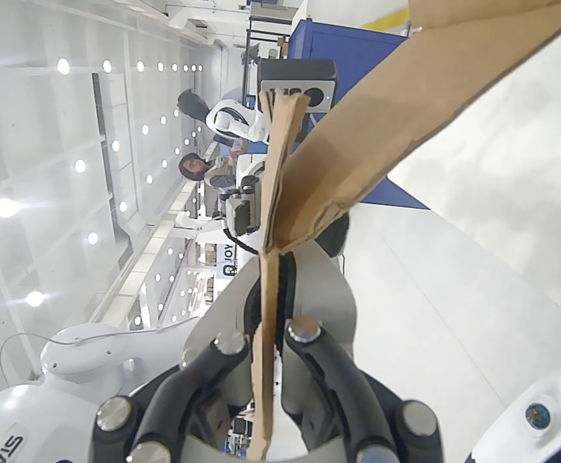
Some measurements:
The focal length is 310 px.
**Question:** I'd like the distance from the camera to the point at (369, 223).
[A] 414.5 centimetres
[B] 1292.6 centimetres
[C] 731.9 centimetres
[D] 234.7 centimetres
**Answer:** [D] 234.7 centimetres

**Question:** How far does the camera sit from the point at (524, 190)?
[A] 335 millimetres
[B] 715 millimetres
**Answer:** [A] 335 millimetres

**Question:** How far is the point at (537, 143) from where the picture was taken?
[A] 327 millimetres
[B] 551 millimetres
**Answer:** [A] 327 millimetres

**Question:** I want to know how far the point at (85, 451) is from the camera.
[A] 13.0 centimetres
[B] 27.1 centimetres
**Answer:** [B] 27.1 centimetres

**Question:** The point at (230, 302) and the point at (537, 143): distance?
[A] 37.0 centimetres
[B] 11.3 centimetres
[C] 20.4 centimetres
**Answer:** [A] 37.0 centimetres

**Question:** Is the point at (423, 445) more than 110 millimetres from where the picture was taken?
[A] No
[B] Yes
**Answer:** [A] No

